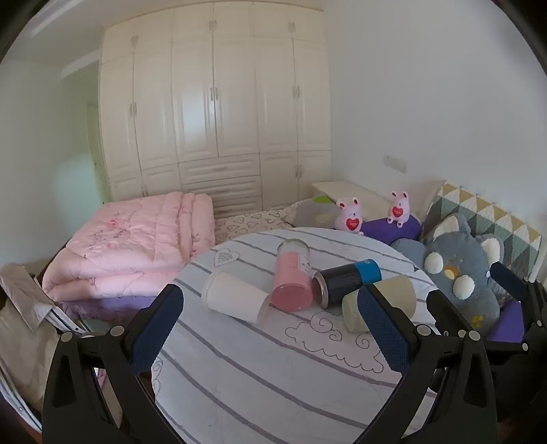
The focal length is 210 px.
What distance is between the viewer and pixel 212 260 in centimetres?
46.4

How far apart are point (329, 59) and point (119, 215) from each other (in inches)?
94.51

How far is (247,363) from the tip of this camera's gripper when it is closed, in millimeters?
190

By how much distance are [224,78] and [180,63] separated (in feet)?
1.515

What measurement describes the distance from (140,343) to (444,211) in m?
1.130

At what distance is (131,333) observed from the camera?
0.197 ft

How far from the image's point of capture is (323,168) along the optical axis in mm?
2191

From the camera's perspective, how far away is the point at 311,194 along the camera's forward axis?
7.237ft

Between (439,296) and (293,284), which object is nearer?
(439,296)

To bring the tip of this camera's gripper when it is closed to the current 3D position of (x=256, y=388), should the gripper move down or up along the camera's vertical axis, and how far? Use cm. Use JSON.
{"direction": "down", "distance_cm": 16.9}

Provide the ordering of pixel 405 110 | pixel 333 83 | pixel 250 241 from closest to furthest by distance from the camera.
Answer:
pixel 250 241 < pixel 405 110 < pixel 333 83

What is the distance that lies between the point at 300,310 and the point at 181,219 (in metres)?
1.009

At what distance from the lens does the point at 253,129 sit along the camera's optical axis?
1.861m

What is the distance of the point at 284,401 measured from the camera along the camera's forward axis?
0.186 m

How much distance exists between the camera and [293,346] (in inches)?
10.42

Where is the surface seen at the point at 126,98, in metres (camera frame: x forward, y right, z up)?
(1.383, -1.355, 1.204)

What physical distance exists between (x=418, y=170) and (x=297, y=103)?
1335 millimetres

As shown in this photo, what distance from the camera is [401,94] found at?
3.368 feet

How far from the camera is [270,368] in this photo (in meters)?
0.232

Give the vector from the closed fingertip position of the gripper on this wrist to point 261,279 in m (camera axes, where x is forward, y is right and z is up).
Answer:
(0.271, -0.014, -0.072)

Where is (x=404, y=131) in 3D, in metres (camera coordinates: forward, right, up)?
(1.116, 0.925, 0.639)

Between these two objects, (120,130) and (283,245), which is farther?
(120,130)

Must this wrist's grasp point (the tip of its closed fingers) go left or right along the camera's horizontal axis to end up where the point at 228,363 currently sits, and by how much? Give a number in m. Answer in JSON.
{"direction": "left", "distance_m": 0.055}

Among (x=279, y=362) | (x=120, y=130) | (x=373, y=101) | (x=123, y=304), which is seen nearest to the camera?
(x=279, y=362)

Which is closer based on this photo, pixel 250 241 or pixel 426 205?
pixel 250 241

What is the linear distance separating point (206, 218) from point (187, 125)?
1043 millimetres

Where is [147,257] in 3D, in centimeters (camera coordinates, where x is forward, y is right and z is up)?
(77.2, -51.1, -13.6)
